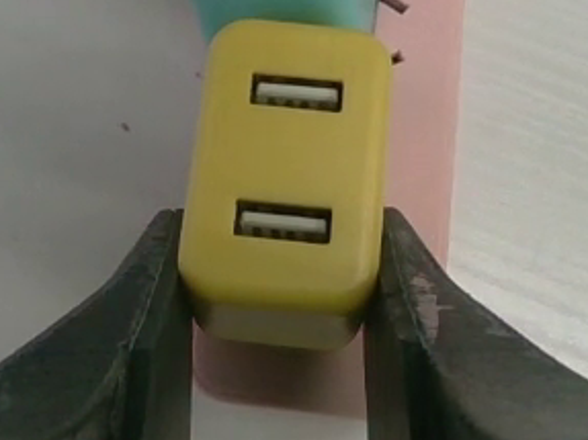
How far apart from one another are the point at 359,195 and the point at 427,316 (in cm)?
2.1

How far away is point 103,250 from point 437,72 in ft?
0.257

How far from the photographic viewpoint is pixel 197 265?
11.2cm

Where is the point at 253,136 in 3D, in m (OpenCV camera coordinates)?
(-0.005, -0.011, 0.116)

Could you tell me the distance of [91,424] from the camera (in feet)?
0.225

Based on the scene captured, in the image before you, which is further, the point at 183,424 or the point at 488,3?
the point at 488,3

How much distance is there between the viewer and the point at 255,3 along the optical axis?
0.123 meters

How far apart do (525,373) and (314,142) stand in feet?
0.144

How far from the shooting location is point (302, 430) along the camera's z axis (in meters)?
0.179

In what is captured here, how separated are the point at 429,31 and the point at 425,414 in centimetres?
11.0

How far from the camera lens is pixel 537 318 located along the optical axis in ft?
0.616

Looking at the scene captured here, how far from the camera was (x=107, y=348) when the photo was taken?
0.295 ft

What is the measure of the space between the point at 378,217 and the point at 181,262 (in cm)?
2.6

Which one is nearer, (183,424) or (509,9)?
(183,424)

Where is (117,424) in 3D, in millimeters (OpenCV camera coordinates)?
(-14, 16, 74)

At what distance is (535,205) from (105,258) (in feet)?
0.306

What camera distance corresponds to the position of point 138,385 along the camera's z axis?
0.270 ft

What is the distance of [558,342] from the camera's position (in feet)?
0.611

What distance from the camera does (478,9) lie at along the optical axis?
8.19 inches

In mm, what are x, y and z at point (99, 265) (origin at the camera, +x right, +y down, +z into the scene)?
(-40, 9, 186)
